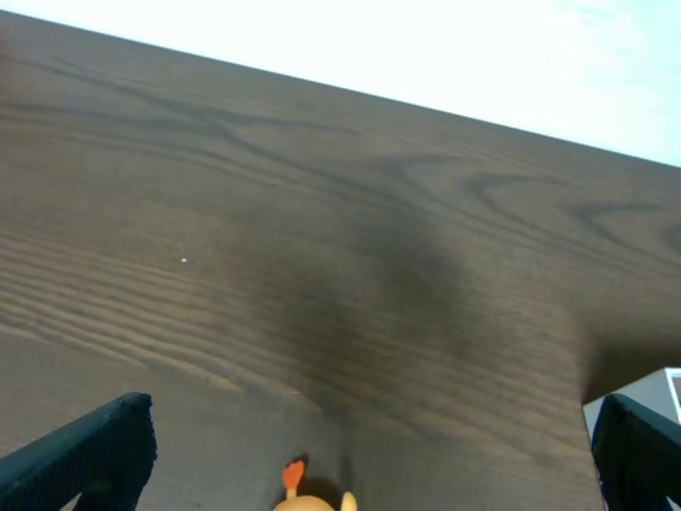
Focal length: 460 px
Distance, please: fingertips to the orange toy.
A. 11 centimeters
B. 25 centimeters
B
